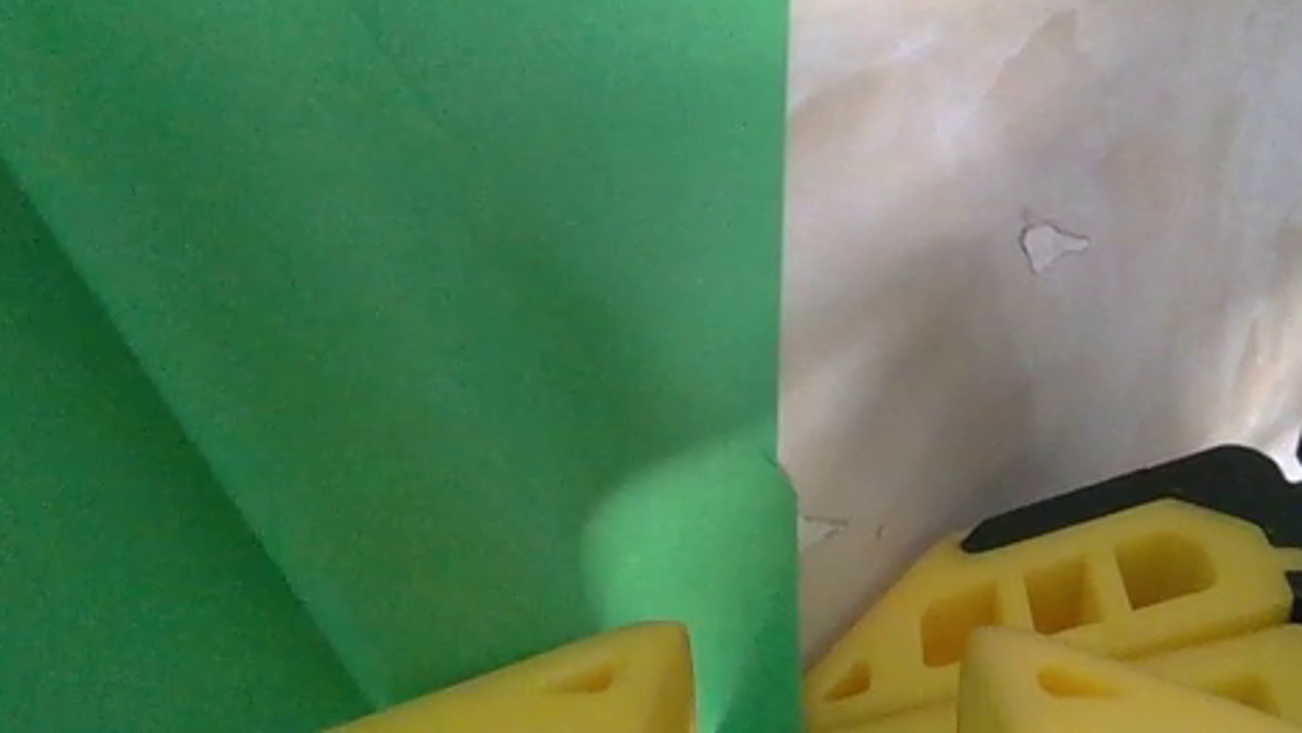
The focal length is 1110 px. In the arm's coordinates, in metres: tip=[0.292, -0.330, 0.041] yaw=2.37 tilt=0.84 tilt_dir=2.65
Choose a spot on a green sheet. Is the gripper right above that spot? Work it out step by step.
Green sheet: pixel (360, 195)
Where the gripper would land: (665, 588)
Offset right in the picture ≈ -0.026 m
Offset up in the picture ≈ 0.043 m
Picture right, in the arm's axes = (cos(yaw), sin(yaw)) = (cos(2.37), sin(2.37)) = (-0.717, 0.697)
Picture up, in the arm's axes = (-sin(yaw), cos(yaw)) = (-0.697, -0.717)
Move = offset right · picture right + offset up · picture up = -0.026 · (-0.717, 0.697) + 0.043 · (-0.697, -0.717) = (-0.011, -0.049) m
New position = tip + move = (0.292, -0.330) + (-0.011, -0.049) = (0.281, -0.379) m
Length of the move = √((-0.011)² + (-0.049)²) = 0.050 m
Lined up (within 0.02 m)? 0.050 ≥ 0.02, so no
